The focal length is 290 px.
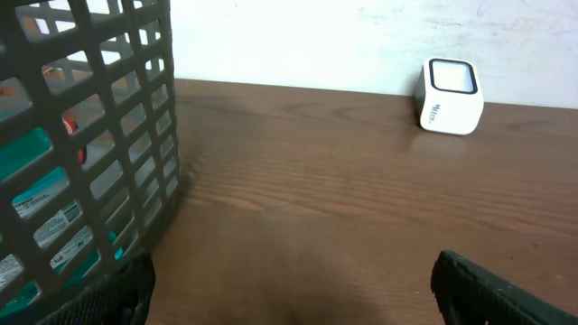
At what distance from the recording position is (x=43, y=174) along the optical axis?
13.7 centimetres

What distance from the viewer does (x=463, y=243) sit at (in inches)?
11.80

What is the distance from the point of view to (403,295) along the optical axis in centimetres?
25.2

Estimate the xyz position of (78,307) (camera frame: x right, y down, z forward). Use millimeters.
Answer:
(-47, 32, 64)

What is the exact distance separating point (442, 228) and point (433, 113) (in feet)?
0.727

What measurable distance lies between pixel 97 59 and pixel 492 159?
0.482m

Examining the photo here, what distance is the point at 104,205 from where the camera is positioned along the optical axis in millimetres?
187

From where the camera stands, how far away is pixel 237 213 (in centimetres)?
31.9

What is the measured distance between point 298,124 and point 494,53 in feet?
1.280

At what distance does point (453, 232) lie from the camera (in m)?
0.311

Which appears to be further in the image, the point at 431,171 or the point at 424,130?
the point at 424,130

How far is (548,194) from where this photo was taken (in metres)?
0.366

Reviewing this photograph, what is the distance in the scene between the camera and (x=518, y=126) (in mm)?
505

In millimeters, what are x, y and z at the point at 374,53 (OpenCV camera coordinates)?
(157, -207, 552)

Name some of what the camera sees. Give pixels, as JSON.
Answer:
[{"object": "teal package", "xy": [37, 152]}]

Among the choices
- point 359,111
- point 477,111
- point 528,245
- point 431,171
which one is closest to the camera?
point 528,245

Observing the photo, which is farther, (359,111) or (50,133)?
(359,111)

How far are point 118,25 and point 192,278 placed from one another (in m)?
0.202
